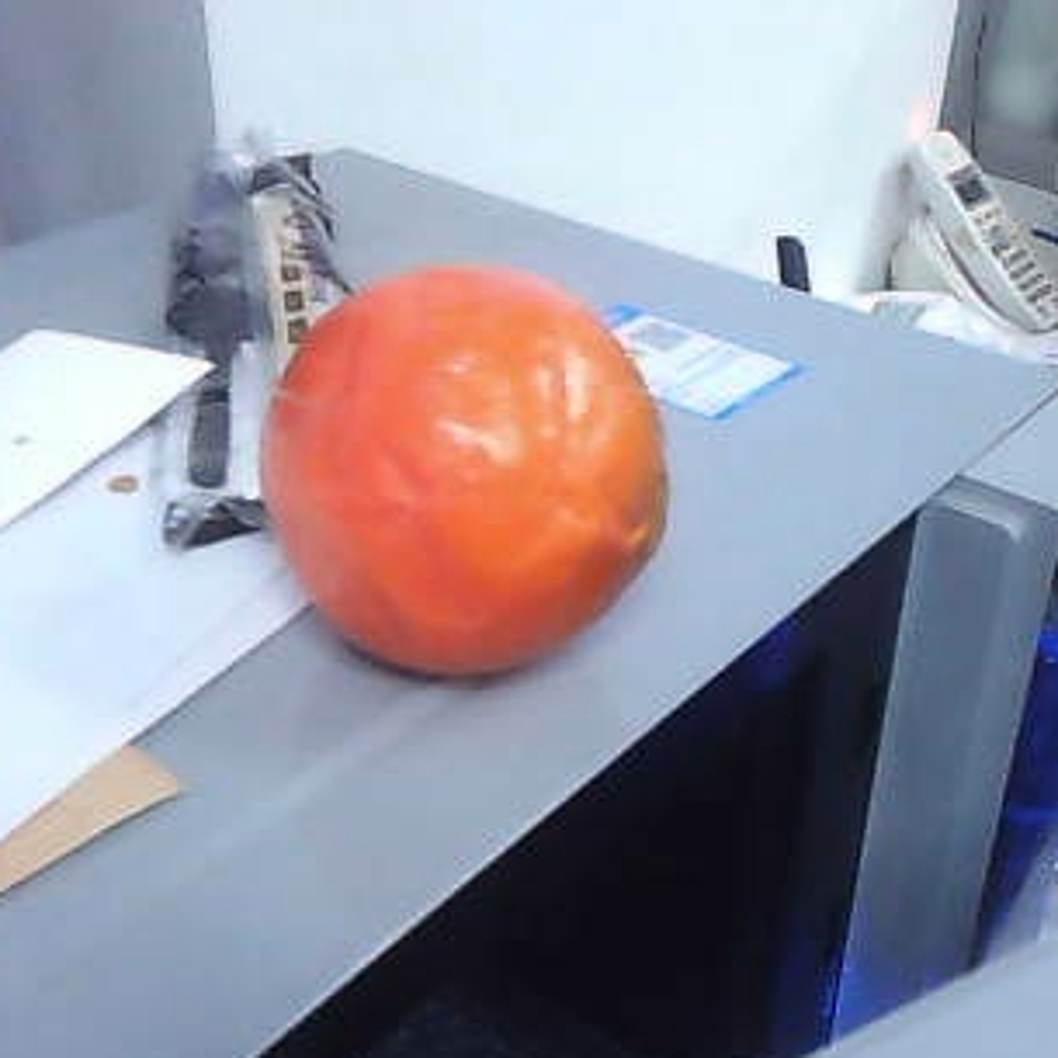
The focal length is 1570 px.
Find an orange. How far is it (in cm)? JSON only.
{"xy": [466, 470], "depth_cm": 26.8}
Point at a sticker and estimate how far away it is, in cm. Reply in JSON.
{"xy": [698, 362], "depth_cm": 43.9}
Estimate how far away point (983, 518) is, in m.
0.39
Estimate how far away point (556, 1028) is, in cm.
51.7
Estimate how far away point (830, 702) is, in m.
0.41
